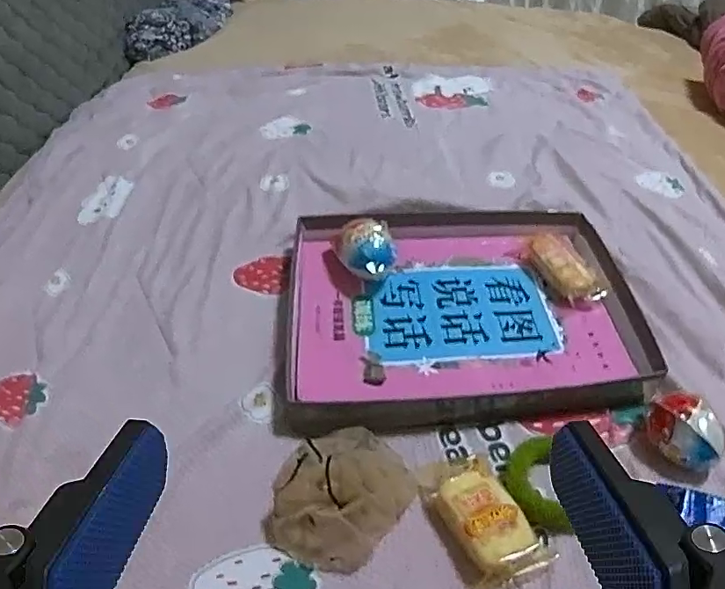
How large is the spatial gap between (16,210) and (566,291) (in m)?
0.644

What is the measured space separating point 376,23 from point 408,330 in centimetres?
106.1

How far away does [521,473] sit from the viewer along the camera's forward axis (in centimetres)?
34.1

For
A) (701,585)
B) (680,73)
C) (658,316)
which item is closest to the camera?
(701,585)

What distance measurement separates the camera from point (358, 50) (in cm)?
105.8

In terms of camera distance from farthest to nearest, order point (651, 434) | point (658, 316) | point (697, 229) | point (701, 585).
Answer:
point (697, 229)
point (658, 316)
point (651, 434)
point (701, 585)

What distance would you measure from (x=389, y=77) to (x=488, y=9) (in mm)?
761

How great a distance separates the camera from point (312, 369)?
0.434m

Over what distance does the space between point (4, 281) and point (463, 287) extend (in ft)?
1.547

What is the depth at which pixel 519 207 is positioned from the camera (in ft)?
1.920

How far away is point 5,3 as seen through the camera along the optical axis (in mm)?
671

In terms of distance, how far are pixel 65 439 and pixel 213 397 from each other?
124 millimetres

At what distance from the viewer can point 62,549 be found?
7.1 centimetres

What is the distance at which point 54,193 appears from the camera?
609 millimetres

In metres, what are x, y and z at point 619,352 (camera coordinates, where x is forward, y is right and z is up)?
(0.440, 0.226, -0.052)

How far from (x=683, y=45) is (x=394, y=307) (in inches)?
59.31

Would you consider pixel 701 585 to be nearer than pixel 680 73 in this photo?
Yes

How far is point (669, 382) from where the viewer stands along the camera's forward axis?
0.407 m

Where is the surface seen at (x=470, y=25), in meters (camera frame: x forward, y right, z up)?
(1.248, 0.276, 0.682)

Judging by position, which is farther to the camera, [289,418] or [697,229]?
[697,229]

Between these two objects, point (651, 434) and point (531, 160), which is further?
point (531, 160)

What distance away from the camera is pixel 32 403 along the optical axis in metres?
0.379

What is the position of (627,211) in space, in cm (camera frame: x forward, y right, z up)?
(59.4, 31.9, 9.8)
